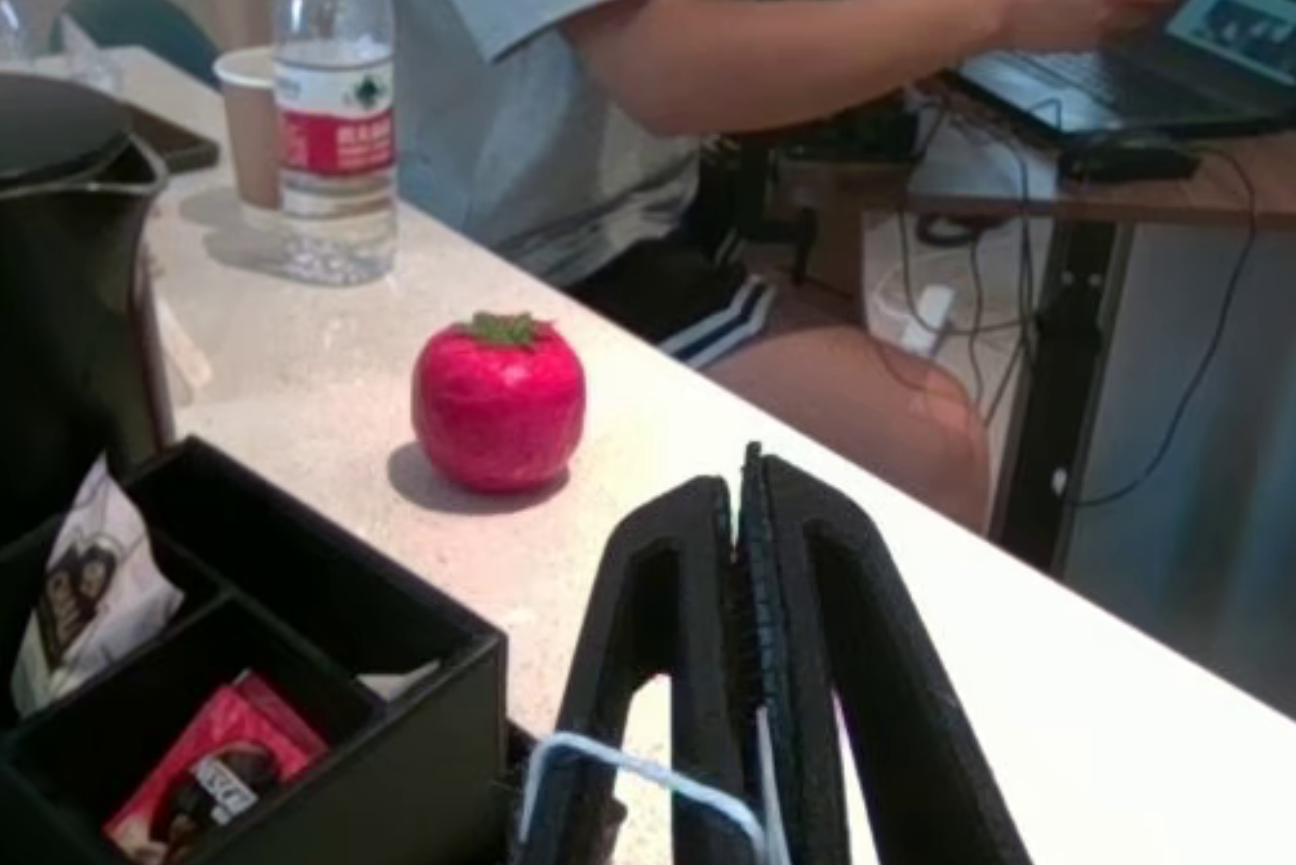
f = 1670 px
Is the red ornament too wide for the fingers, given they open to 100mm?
Nope.
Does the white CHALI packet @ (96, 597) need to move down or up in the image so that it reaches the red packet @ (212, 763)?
Down.
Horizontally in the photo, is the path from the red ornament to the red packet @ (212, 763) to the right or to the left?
Left.
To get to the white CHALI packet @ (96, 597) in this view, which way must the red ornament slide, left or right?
Left.
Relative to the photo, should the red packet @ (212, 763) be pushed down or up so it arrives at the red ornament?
Up.
